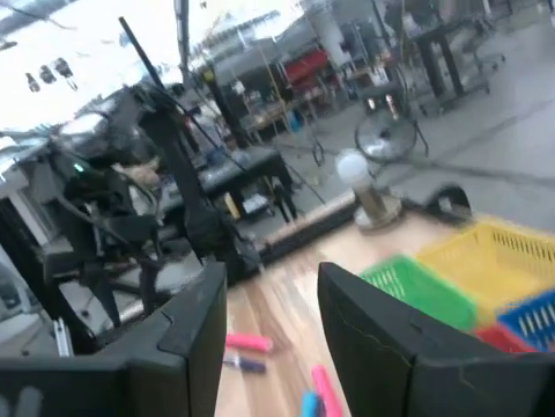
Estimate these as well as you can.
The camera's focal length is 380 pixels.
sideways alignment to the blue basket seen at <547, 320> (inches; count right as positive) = 11
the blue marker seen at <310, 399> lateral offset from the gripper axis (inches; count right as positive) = 3
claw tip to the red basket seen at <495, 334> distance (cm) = 32
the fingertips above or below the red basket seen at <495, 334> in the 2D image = above
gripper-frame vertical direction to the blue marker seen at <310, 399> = down
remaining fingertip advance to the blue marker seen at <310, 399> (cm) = 21
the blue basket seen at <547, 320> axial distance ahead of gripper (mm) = 183
